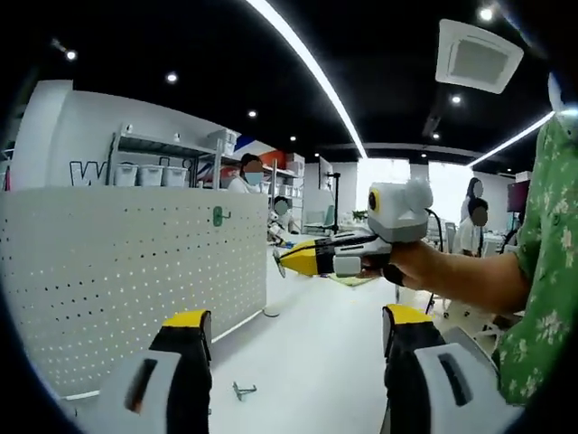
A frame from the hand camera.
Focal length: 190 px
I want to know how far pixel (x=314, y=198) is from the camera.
I'd say 5.59 m.
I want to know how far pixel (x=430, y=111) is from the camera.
I'd say 2.48 m.
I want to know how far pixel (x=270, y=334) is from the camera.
I'd say 0.45 m.
